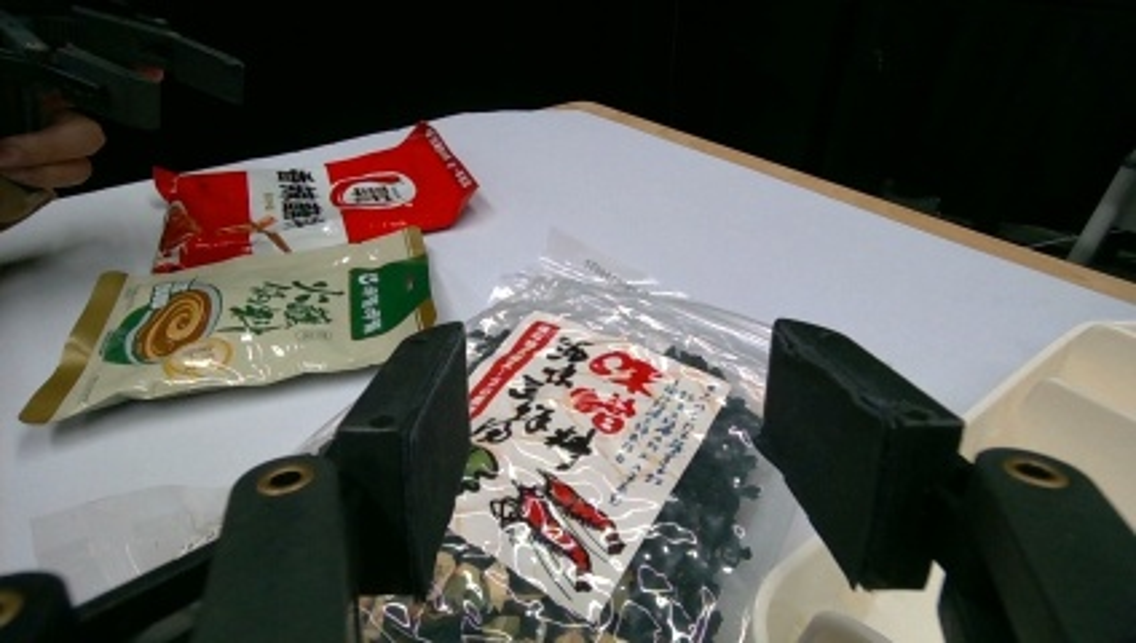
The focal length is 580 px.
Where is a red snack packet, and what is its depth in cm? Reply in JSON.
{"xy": [242, 212], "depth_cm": 40.2}
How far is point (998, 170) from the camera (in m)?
1.803
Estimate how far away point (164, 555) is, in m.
0.204
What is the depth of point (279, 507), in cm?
6.2
